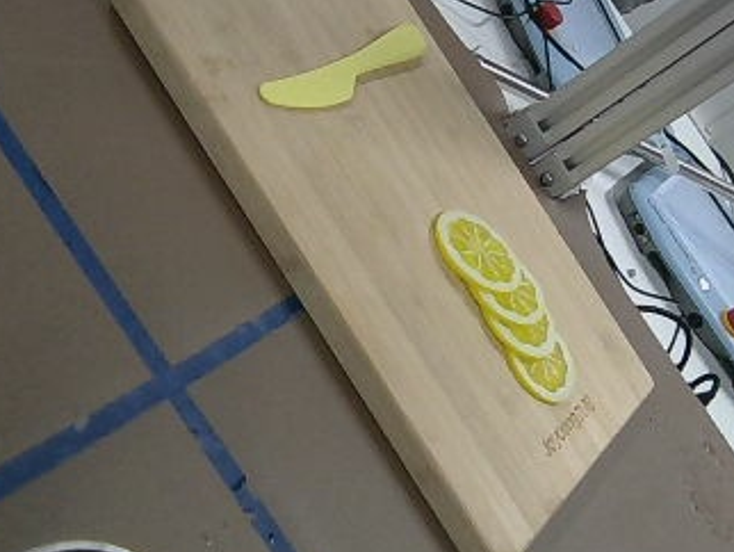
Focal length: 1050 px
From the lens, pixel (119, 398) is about 16.2 inches away.
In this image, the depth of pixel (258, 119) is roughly 20.5 inches.
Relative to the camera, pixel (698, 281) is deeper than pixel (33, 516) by 26.3 inches.
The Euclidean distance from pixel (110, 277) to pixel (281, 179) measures 4.3 inches.
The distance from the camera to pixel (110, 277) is 17.2 inches.
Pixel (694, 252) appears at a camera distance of 42.2 inches.
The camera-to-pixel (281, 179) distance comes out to 20.2 inches.
